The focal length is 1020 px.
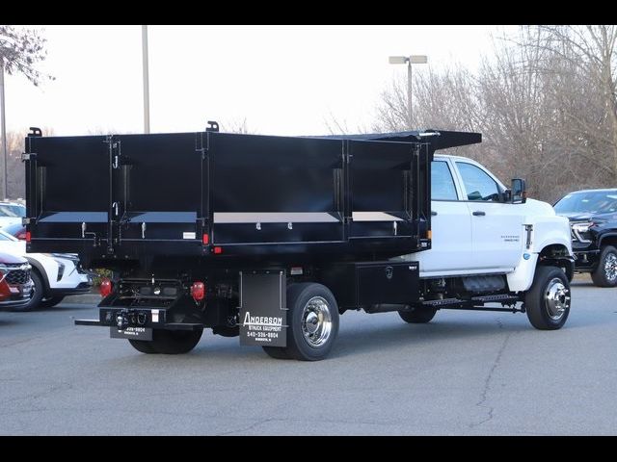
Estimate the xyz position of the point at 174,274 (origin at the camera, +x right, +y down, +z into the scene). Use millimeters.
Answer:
(-1445, 475, 11047)

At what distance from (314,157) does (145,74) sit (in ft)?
29.9

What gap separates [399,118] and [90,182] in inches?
1029

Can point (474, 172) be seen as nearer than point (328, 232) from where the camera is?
No

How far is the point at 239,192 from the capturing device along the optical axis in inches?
411

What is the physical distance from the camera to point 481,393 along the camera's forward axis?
9.34 metres

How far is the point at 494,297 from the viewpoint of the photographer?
13.7 m

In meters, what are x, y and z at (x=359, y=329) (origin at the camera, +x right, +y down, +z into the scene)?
(0.73, 1.43, 14.74)

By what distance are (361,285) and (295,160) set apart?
1.80 metres

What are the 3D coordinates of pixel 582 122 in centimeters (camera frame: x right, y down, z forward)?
(860, -340, 3200)

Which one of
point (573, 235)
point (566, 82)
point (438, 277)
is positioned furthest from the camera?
point (566, 82)

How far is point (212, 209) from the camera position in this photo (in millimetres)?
10227

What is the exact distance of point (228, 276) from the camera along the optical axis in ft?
36.7

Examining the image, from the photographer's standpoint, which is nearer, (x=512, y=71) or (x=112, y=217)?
(x=112, y=217)

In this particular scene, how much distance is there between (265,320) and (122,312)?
1.55 m

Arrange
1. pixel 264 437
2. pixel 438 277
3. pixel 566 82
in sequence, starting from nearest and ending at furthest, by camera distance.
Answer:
pixel 264 437, pixel 438 277, pixel 566 82

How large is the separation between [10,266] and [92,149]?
453 cm

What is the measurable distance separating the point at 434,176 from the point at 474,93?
21958 millimetres

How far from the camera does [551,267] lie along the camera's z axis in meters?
14.4

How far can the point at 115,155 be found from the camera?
10.7m

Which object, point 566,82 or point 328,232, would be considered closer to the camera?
point 328,232

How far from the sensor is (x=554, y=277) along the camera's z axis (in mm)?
14281

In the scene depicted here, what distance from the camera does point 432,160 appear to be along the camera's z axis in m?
12.8
